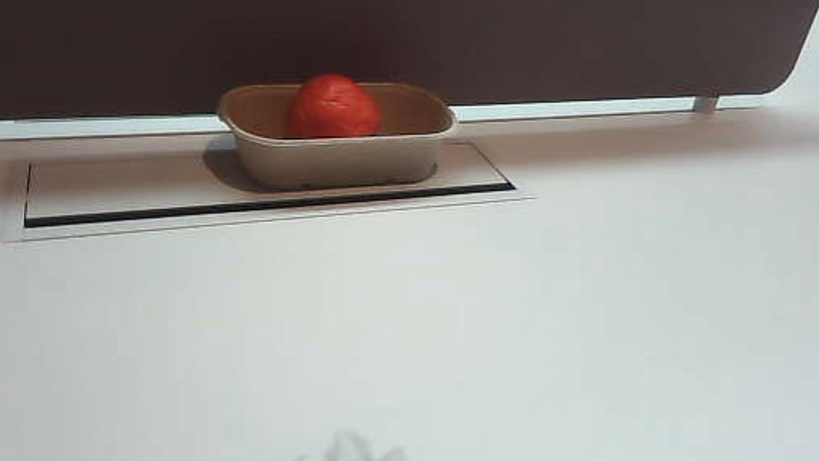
Planning a pinch grasp on the orange: how wide is it? [meters]
0.068

Estimate how far from the lens the paper lunchbox is. [meters]
0.553

